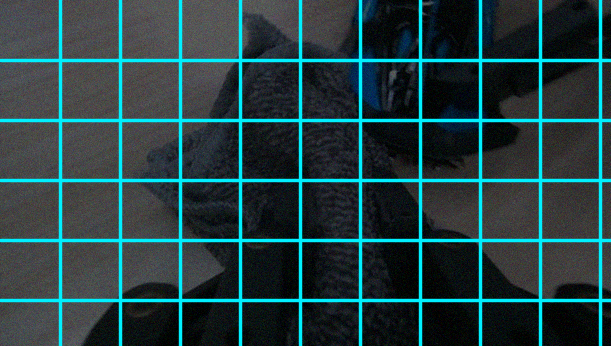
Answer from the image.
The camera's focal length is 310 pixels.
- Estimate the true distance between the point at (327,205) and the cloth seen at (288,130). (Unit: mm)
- Approximately 21 mm.
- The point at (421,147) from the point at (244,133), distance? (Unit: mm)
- That's roughly 57 mm.
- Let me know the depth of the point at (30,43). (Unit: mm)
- Maybe 148 mm.
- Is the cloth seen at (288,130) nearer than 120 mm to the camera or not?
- Yes
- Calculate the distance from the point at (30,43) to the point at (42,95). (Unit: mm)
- They're about 33 mm apart.
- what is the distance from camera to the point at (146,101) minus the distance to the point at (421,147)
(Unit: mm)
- Just about 38 mm.
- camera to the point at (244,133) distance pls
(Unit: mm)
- Its depth is about 80 mm.
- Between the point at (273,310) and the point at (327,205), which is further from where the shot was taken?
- That's the point at (327,205).
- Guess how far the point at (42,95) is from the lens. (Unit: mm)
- 136 mm or so.
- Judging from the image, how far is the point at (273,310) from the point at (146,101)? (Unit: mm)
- The distance is about 124 mm.
